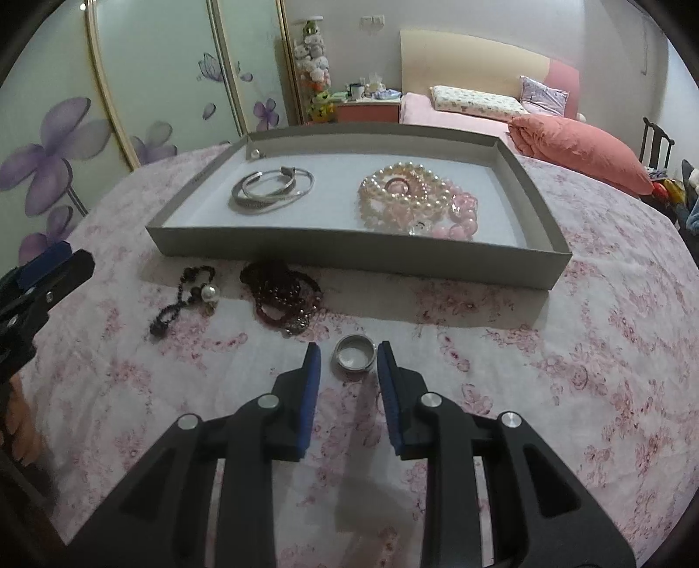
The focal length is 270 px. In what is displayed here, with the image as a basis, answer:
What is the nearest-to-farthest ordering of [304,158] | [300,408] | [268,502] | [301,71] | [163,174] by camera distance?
[268,502] → [300,408] → [304,158] → [163,174] → [301,71]

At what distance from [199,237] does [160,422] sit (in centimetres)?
13.2

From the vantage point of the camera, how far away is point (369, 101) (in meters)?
1.537

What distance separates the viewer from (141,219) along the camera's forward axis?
0.878 ft

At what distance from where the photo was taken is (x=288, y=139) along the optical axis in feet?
0.998

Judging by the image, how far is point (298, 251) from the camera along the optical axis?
168mm

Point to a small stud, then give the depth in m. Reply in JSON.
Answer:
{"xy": [254, 153], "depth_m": 0.310}

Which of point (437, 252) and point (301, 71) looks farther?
point (301, 71)

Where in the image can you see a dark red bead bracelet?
[282, 299]

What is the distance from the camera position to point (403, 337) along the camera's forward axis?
141 mm

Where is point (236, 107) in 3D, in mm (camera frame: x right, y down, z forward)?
(-654, -1035, 1214)

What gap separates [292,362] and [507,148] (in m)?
0.291

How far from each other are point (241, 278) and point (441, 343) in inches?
5.22

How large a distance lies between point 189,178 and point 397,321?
1.169 ft

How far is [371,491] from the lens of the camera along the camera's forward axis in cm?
9.2

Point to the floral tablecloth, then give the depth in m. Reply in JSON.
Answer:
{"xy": [568, 350], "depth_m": 0.119}

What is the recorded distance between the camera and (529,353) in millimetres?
124

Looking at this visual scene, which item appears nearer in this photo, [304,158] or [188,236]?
[188,236]

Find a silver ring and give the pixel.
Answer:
(354,352)

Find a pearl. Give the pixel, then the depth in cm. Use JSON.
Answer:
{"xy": [210, 292], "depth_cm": 16.2}

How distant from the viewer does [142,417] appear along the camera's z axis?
0.375 ft

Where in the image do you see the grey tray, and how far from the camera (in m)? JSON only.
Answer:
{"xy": [358, 254], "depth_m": 0.159}

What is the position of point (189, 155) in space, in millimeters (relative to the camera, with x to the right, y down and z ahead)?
(-299, -244, 399)
